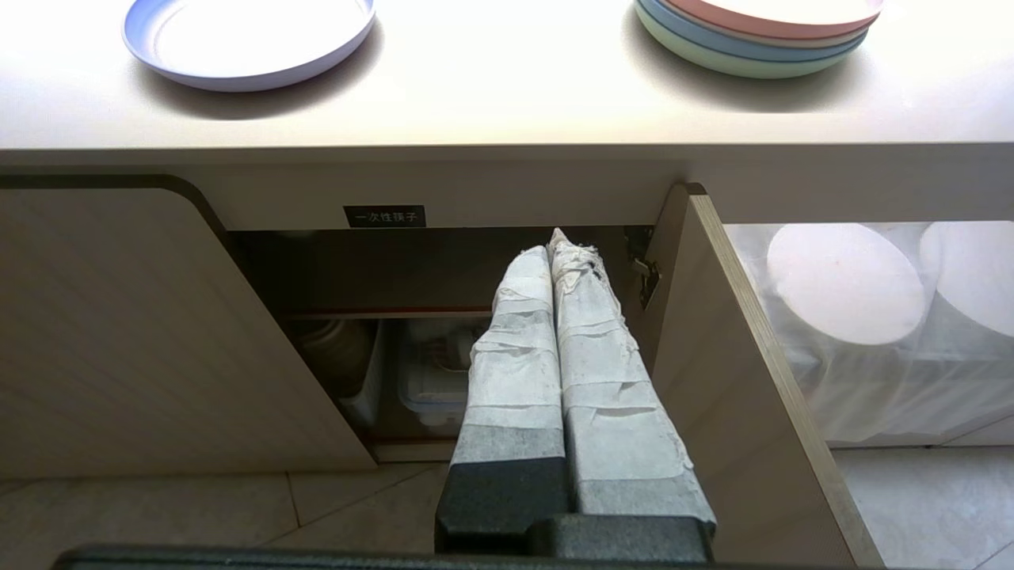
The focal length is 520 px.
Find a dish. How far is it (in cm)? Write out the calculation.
Location: (248, 39)
Endpoints: (126, 46), (359, 46)
Apparent size = 359 − 126 = 233 px
Real size ≈ 17.0 cm
Distance from the camera = focal length × real size / apparent size = 520 × 17.0 / 233 = 37.9 cm
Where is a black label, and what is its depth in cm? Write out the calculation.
Location: (384, 217)
Endpoints: (346, 216), (425, 216)
Apparent size = 425 − 346 = 79 px
Real size ≈ 6.7 cm
Distance from the camera = focal length × real size / apparent size = 520 × 6.7 / 79 = 44.1 cm
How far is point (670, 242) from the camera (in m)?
0.44
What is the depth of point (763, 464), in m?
0.33
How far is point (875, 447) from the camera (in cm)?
113.3
